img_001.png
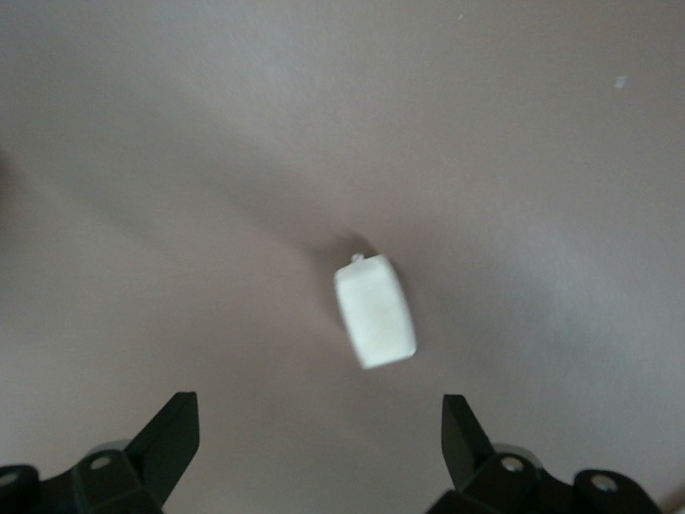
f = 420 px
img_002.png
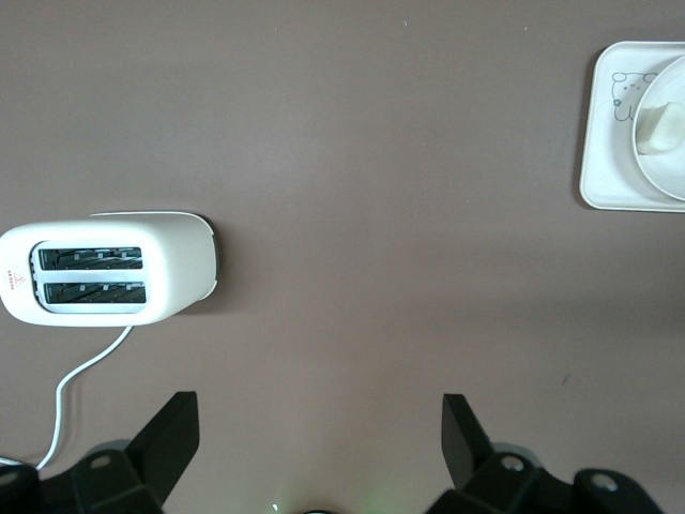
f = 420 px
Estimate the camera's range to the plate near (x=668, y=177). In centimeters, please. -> Around 57.7 centimeters
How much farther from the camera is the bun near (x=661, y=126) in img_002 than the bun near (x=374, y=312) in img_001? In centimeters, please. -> 31.3 centimeters
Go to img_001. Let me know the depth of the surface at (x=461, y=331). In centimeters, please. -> Around 28.6 centimeters
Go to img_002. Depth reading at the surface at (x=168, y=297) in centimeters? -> Around 50.2 centimeters
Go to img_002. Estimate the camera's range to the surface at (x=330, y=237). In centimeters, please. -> Around 62.7 centimeters
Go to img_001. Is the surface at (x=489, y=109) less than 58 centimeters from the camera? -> Yes
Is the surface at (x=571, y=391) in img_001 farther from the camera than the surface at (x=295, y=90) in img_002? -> No
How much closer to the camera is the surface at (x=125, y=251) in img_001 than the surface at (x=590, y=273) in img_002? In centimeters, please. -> 33.0 centimeters
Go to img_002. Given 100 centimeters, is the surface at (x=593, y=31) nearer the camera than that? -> Yes
